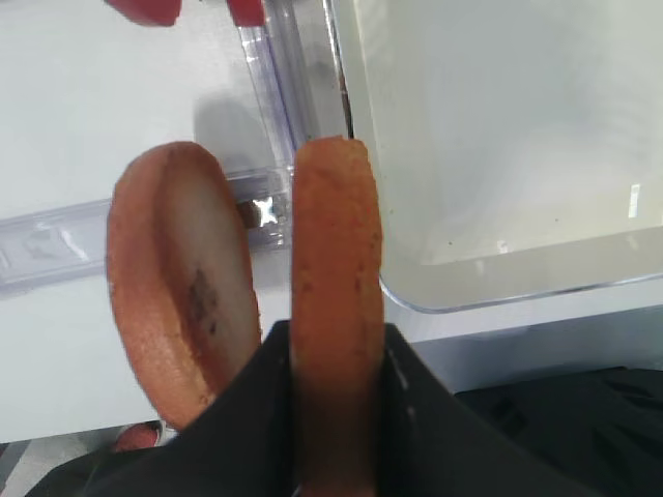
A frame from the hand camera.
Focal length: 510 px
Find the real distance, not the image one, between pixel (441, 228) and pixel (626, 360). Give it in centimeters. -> About 41.3 centimeters.
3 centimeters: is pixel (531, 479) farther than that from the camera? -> Yep.
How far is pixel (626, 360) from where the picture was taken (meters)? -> About 0.527 meters.
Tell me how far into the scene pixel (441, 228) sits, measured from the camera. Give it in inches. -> About 9.1 inches.
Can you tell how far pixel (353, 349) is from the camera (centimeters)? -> About 9.0 centimeters.
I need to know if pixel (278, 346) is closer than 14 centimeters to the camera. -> Yep.
